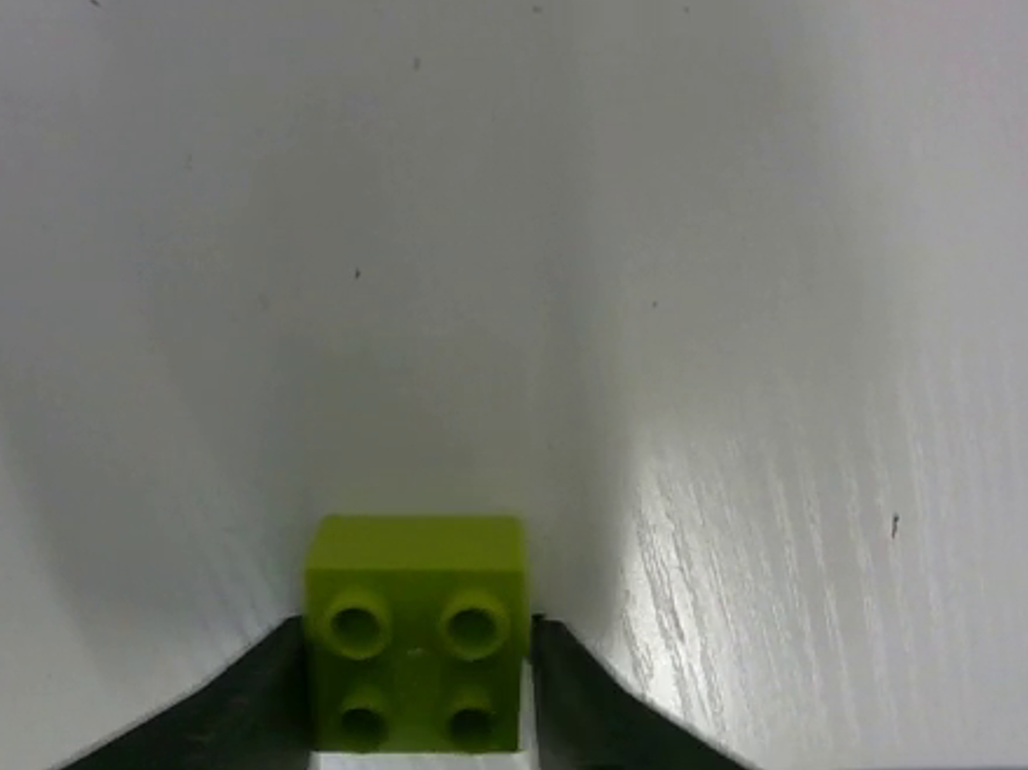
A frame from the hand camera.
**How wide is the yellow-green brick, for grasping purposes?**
1.3 inches

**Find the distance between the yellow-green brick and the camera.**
5.2 inches

